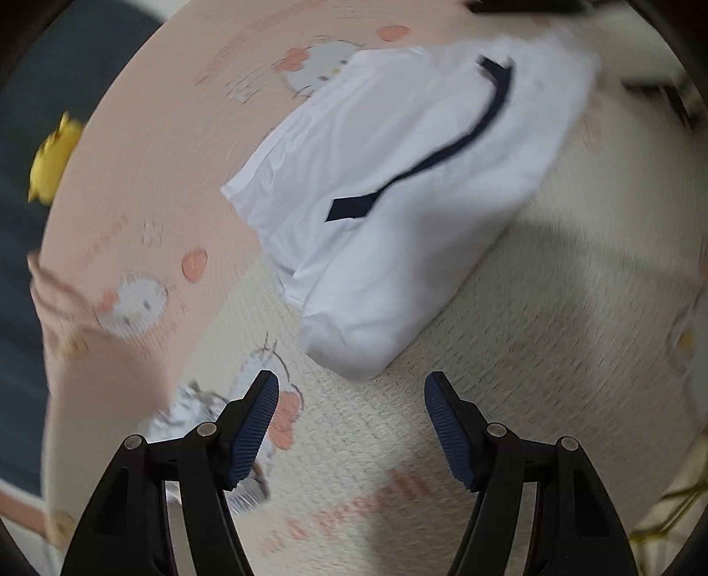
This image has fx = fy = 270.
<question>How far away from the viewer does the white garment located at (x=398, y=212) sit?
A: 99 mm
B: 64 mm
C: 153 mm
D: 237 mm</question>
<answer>C</answer>
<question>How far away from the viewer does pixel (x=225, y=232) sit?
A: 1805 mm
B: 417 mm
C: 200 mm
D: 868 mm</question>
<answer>B</answer>
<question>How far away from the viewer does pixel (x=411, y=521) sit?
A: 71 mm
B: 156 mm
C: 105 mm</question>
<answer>C</answer>
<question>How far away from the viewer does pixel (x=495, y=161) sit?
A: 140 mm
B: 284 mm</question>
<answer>A</answer>
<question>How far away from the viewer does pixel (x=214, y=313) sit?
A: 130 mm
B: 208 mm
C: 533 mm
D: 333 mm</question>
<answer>D</answer>
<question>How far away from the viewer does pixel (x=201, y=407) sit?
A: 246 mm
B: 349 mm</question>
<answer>A</answer>
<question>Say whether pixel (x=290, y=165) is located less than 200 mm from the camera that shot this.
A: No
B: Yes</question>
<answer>A</answer>
